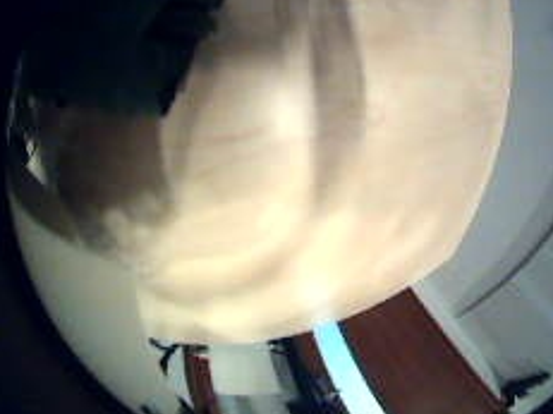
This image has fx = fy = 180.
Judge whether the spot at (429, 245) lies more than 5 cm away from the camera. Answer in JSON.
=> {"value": true}
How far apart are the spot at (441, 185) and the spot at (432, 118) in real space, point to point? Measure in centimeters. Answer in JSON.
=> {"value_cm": 5.2}
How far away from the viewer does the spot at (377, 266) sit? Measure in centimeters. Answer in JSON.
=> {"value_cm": 12.3}
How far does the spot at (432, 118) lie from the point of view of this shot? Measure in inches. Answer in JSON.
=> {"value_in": 2.0}
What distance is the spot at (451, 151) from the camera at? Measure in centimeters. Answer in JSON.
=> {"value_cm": 6.3}
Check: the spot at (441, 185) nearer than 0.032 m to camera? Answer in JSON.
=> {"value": false}
